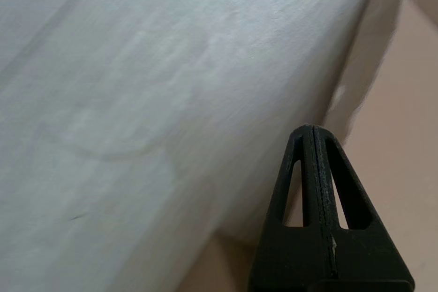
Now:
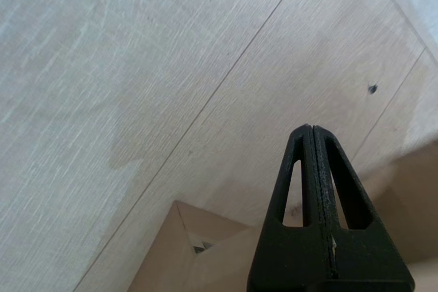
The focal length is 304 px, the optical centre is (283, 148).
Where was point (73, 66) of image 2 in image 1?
[203, 73]
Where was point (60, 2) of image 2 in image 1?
[200, 4]
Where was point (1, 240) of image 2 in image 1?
[115, 253]
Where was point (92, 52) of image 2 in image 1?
[223, 59]
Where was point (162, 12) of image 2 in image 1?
[294, 19]
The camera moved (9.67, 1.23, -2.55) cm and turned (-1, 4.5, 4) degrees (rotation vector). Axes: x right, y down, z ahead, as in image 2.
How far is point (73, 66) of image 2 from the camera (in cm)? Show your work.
Same point in image 1: (203, 73)
Lens distortion: small
Without the rotation = (203, 73) rotated by (1, -4.5, -4) degrees = (171, 72)
Shift in x = 171 - 73 = 98 px
Pixels from centre = 171 - 283 = -112 px
Depth = (focal length * move right - pixels from centre * move ahead) / shift = (304 * 9.67 - (-112) * (-2.55)) / 98 = (2939.68 - 285.6) / 98 = 2654.08 / 98 = 27.1 cm
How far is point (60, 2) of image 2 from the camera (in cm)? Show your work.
Same point in image 1: (200, 4)
Lens distortion: small
Without the rotation = (200, 4) rotated by (1, -4.5, -4) degrees = (162, 1)
Shift in x = 162 - 60 = 102 px
Pixels from centre = 162 - 283 = -121 px
Depth = (focal length * move right - pixels from centre * move ahead) / shift = (304 * 9.67 - (-121) * (-2.55)) / 102 = (2939.68 - 308.55) / 102 = 2631.13 / 102 = 25.8 cm
